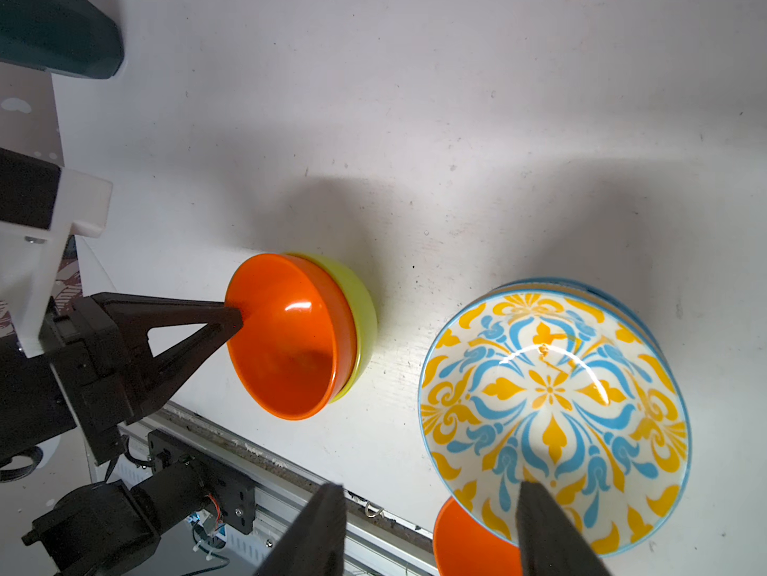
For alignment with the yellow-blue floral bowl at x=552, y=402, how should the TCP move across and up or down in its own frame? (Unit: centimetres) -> Go 6.9 cm right and 5.2 cm down.
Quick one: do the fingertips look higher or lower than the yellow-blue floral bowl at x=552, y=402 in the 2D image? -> The fingertips are lower in the 2D image.
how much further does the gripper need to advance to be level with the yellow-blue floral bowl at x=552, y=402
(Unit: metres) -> About 0.095 m.
